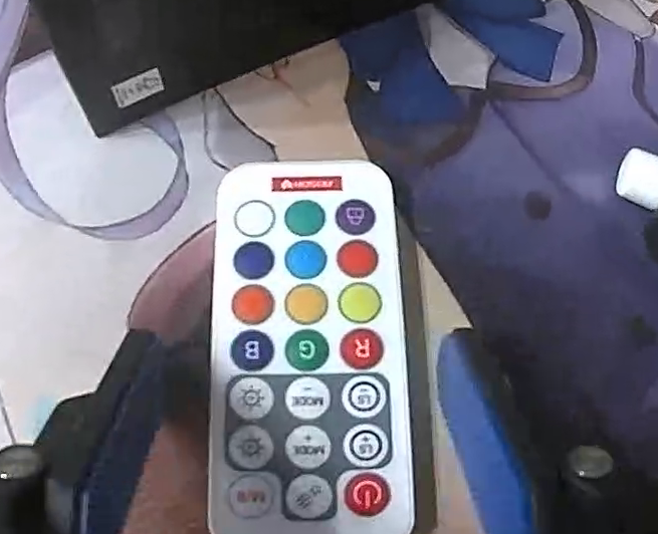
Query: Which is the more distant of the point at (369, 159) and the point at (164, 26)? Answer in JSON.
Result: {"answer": "point at (369, 159)"}
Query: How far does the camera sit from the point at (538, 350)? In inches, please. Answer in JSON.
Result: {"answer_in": 5.2}
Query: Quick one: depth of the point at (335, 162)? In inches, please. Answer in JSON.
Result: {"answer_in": 5.9}
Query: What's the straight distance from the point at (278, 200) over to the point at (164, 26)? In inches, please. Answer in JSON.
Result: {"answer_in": 1.9}
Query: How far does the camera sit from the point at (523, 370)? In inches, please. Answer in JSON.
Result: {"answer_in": 5.2}
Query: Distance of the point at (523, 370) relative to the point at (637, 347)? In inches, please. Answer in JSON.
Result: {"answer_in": 1.2}
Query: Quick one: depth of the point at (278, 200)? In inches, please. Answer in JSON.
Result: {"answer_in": 5.4}
